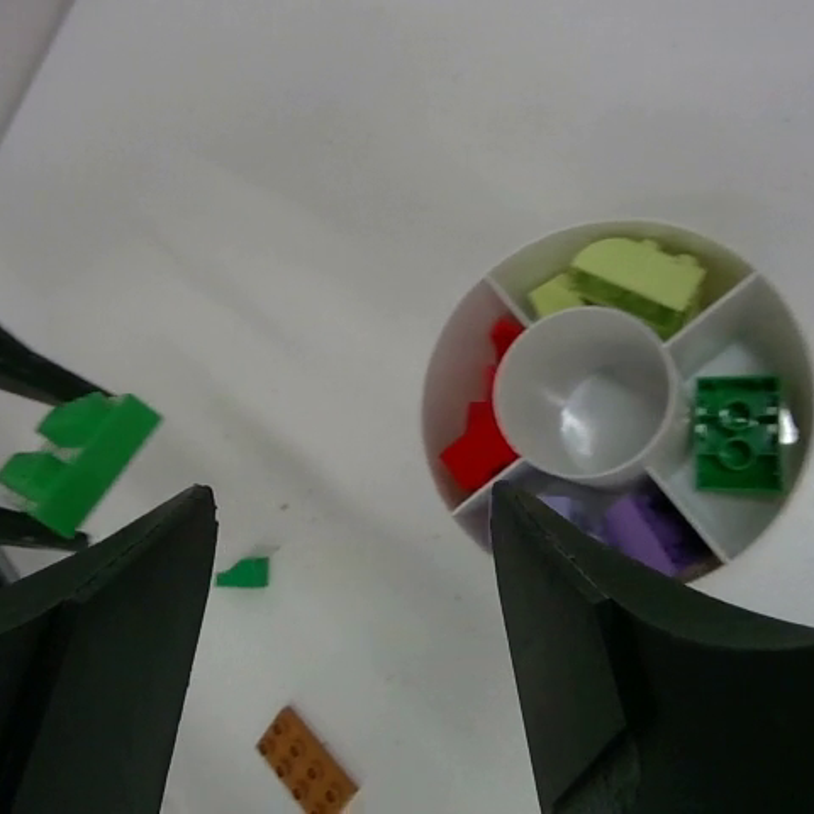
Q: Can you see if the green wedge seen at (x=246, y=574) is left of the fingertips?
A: yes
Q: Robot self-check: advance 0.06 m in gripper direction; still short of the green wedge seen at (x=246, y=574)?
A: yes
